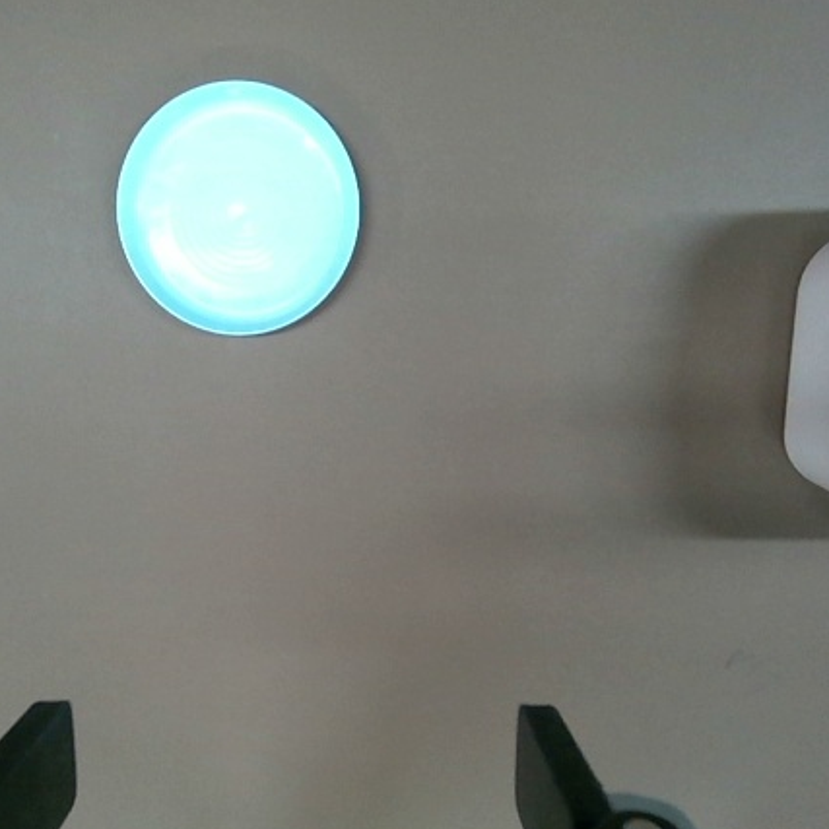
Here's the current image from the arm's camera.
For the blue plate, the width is 7.2 inches.
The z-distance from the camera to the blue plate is 22.8 inches.
